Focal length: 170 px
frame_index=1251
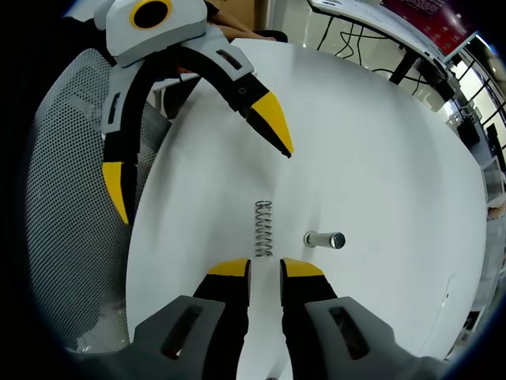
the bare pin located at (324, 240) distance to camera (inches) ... 4.3
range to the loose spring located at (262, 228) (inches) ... 6.0
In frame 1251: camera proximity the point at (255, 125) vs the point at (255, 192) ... point at (255, 125)
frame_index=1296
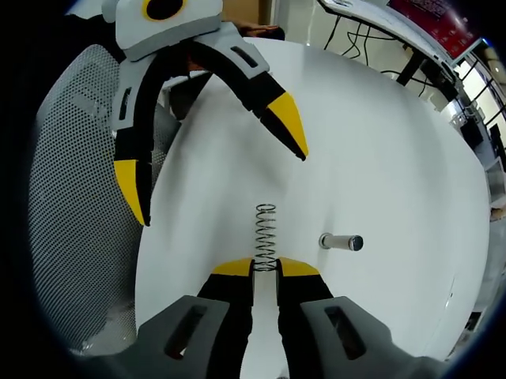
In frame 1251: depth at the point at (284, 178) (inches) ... 6.6
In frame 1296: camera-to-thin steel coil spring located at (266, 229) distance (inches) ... 6.0
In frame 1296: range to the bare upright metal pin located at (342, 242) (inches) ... 4.3
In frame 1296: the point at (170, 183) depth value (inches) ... 6.5
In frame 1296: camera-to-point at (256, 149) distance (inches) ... 7.0
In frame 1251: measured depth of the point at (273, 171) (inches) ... 6.7
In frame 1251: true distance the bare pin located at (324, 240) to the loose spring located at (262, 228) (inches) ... 2.4
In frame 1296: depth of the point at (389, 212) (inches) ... 6.2
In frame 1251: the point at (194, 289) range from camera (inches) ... 5.2
